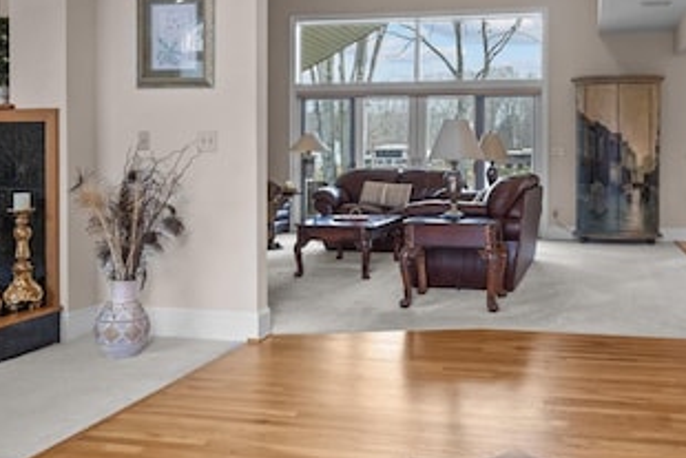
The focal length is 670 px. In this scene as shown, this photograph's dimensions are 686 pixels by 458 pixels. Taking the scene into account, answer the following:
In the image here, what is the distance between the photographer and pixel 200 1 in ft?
12.8

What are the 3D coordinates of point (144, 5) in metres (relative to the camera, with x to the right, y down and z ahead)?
(-1.14, -1.32, 4.05)

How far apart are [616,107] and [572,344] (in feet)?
17.4

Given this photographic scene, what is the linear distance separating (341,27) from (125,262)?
257 inches

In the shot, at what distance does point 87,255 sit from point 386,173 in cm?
429

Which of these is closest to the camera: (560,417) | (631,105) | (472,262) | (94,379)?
(560,417)

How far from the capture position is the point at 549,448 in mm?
2351

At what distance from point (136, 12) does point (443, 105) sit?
5682 millimetres

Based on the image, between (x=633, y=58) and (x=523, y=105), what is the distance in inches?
62.0

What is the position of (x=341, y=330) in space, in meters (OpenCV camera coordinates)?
(0.02, 0.59, 4.08)

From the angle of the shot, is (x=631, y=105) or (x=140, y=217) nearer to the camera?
(x=140, y=217)

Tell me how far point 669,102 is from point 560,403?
6774mm

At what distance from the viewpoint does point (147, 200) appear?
3.95 metres

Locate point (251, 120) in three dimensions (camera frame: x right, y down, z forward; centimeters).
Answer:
(-50, -62, 387)

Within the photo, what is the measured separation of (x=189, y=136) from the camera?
4.01 m

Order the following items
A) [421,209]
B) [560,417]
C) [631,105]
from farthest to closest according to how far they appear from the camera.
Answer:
[631,105] > [421,209] > [560,417]

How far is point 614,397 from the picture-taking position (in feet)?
9.19

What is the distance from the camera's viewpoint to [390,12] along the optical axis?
9079 millimetres

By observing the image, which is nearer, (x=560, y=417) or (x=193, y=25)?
(x=560, y=417)

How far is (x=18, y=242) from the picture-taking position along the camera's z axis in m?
4.00

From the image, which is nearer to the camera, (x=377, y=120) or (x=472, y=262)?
(x=472, y=262)

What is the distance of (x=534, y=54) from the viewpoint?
8.70m

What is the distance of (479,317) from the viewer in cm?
429
